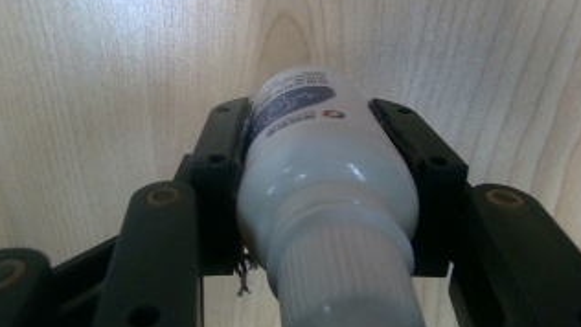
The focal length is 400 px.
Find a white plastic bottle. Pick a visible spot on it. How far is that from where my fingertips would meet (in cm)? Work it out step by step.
Where the fingertips would meet: pixel (301, 138), depth ≈ 11.2 cm
White plastic bottle: pixel (328, 204), depth ≈ 6.3 cm
Ahead = object depth - fingertip depth = 6.3 - 11.2 = -4.9 cm
Right of the fingertips ≈ 0.0 cm
Down from the fingertips ≈ 0.7 cm
Distance = √(ahead² + right² + down²) = √((-4.9)² + 0.0² + 0.7²) = 4.9 cm
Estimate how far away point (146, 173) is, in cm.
15.3
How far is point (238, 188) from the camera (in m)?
0.077
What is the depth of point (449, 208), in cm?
7.5
